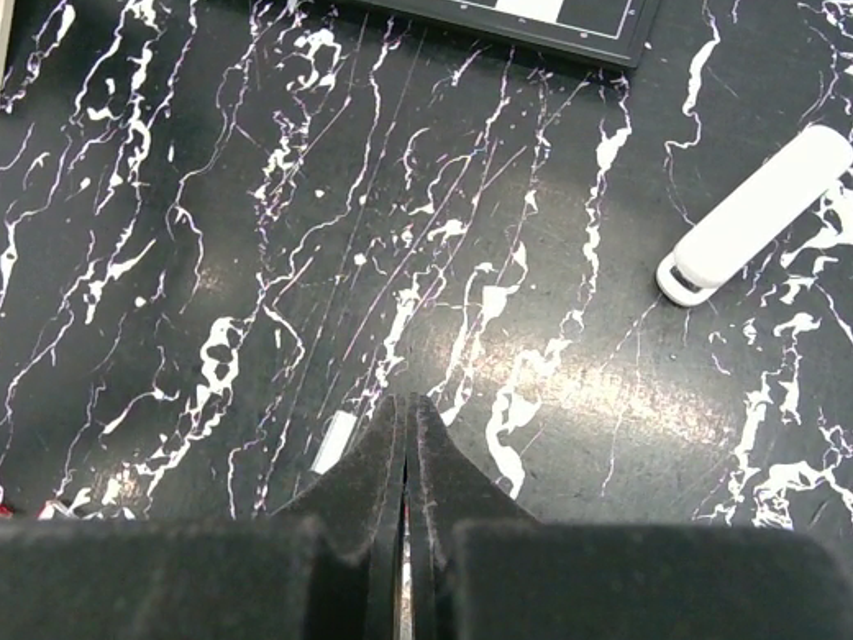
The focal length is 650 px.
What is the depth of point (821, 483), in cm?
31.5
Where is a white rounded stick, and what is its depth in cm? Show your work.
Pixel: (809, 164)
Edges: (734, 192), (775, 237)
Size in pixels = √((775 - 734)² + (237 - 192)²) = 61 px
True size ≈ 2.8 cm
Distance = focal length · true size / size in pixels = 650 · 2.8 / 61 = 29.8 cm
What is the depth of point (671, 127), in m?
0.360
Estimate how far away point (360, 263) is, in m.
0.371
